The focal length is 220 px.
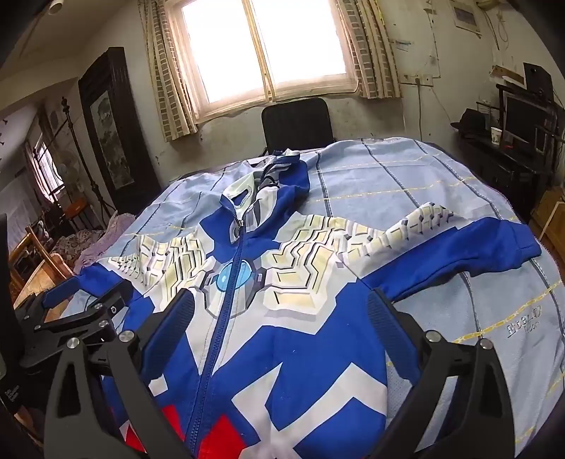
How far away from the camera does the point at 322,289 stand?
0.762 ft

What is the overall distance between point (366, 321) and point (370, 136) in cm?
134.5

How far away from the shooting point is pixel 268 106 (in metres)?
1.21

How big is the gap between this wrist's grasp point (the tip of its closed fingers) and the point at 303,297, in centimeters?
11.3

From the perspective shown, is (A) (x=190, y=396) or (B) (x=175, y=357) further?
(B) (x=175, y=357)

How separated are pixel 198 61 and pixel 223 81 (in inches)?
10.79

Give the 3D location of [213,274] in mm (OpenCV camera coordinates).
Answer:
(-93, 60, 293)

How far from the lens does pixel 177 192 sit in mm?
619

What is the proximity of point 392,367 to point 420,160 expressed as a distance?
1.643 ft

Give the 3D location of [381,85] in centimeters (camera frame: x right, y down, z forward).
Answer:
(55.0, -79.1, 88.6)

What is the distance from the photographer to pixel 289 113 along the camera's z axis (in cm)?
120.1

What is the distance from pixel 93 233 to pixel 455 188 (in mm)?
2638

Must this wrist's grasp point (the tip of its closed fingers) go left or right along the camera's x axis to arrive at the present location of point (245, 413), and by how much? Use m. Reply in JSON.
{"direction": "left", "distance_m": 0.030}

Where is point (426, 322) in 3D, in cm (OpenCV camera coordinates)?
(14.8, 9.2, 16.8)

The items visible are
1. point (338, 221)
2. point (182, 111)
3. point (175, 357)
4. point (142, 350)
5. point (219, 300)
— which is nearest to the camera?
point (142, 350)

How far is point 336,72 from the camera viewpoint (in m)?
1.07

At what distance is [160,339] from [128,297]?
10.3cm

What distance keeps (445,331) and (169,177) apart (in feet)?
6.23

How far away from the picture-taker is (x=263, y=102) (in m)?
1.21

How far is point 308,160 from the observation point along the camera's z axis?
53.7 centimetres

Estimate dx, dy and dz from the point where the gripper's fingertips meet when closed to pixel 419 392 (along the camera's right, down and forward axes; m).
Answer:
(0.039, 0.010, -0.090)

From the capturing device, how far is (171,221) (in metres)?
0.48

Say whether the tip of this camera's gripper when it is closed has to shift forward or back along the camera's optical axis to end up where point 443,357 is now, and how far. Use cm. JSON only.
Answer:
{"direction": "back", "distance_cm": 7.9}

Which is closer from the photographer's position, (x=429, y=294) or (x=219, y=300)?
(x=429, y=294)

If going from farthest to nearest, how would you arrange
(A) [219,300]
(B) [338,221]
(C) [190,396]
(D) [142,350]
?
(B) [338,221]
(A) [219,300]
(C) [190,396]
(D) [142,350]

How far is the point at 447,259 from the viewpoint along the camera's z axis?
195 mm
